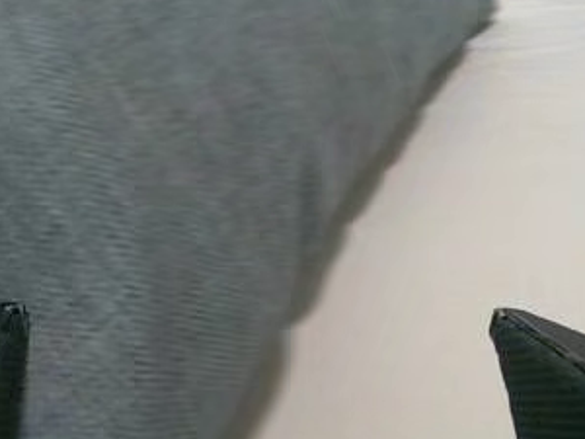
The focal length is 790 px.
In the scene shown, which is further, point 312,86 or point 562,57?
point 562,57

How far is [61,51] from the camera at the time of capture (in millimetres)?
120

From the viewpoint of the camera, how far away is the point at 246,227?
0.142 m

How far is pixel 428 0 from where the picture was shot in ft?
0.822

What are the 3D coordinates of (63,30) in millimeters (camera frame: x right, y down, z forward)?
(-36, -30, 123)

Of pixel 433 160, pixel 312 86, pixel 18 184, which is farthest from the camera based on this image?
pixel 433 160

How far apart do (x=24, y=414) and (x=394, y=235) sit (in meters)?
0.136

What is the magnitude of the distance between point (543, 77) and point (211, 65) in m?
0.177

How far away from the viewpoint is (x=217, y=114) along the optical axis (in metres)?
0.140

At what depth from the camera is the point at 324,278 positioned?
0.209 meters

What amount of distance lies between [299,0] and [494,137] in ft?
0.346

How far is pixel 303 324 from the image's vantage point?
0.196m

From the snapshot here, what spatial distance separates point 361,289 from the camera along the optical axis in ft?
0.674

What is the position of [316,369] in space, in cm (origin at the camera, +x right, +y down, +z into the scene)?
(0.5, 3.5, 18.6)

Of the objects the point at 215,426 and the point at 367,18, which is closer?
the point at 215,426

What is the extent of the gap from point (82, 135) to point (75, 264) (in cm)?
2.0

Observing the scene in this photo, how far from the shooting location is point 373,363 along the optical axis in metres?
0.187

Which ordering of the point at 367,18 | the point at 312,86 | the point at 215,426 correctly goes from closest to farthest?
the point at 215,426, the point at 312,86, the point at 367,18

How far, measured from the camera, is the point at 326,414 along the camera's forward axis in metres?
0.177

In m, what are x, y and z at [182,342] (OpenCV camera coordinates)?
(-0.017, 0.019, 0.122)

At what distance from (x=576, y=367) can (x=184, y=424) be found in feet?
0.190

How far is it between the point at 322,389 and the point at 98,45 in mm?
95
